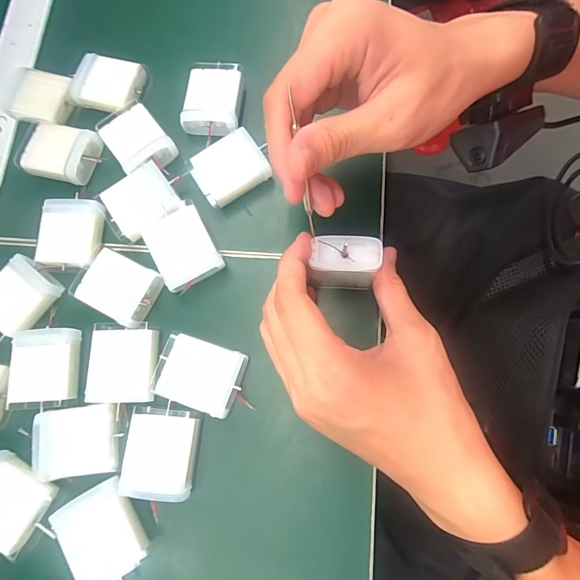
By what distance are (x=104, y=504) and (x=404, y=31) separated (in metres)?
0.297

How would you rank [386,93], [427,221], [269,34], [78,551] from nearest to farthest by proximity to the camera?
[386,93] < [78,551] < [269,34] < [427,221]

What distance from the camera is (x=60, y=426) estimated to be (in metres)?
0.246

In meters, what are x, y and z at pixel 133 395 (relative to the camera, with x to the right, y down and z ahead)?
(-0.098, 0.066, 0.243)

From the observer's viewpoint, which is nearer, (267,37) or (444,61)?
(444,61)

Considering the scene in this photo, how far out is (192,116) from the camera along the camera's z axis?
0.287m

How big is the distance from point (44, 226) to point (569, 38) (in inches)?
13.80

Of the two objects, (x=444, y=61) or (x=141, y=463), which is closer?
(x=444, y=61)

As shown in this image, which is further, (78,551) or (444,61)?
(78,551)

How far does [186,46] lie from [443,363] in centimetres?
33.8

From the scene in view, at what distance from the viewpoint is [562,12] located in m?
0.212

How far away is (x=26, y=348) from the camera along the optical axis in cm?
25.7

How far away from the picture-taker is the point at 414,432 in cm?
18.6

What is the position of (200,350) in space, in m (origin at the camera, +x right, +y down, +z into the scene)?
(-0.057, 0.039, 0.249)

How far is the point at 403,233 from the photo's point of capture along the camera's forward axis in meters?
0.426

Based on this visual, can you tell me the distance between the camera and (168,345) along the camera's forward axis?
25.6 cm

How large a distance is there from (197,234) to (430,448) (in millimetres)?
188

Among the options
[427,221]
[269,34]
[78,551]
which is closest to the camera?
[78,551]

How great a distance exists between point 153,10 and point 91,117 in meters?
0.125

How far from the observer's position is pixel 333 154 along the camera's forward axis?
18.0 cm

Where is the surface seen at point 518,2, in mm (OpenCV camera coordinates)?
(128, -160, 217)

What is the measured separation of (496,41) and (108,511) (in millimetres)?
337

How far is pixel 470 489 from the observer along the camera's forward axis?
7.52 inches
